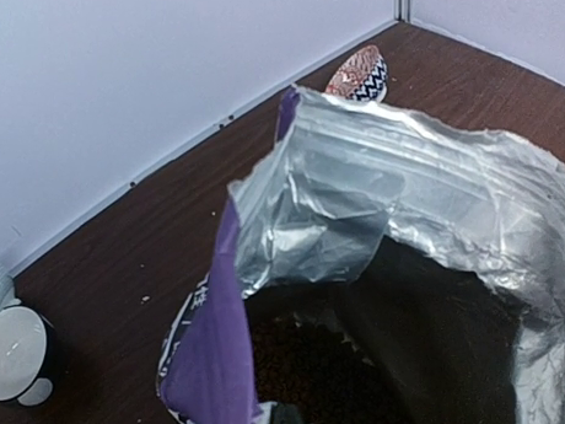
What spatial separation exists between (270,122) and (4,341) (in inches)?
18.94

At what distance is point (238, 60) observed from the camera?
0.633 metres

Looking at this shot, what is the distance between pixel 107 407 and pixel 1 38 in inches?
16.75

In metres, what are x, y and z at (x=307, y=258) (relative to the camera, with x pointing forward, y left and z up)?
(0.178, -0.011, -0.020)

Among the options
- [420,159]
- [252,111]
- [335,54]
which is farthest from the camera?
[335,54]

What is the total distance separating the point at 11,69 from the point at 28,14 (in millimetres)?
69

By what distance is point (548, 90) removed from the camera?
611 mm

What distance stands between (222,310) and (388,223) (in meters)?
0.105

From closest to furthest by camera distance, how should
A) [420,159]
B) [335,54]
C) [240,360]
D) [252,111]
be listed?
1. [240,360]
2. [420,159]
3. [252,111]
4. [335,54]

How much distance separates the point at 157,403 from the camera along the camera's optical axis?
0.367m

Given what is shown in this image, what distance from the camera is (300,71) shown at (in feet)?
2.410

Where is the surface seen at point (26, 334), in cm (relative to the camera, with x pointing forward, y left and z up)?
(38.3, 28.1, -13.7)

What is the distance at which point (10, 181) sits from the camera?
1.519ft

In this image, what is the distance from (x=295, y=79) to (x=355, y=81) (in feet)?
0.468

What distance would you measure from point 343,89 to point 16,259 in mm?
561

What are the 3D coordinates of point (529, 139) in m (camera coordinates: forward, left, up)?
(0.537, -0.370, 0.107)

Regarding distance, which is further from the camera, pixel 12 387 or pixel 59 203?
pixel 59 203

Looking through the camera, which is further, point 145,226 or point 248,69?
point 248,69

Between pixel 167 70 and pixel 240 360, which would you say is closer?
pixel 240 360

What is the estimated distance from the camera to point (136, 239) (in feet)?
1.677

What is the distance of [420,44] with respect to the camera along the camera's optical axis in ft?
2.432

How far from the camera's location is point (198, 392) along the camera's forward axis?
0.260 ft

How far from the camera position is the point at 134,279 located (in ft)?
1.541
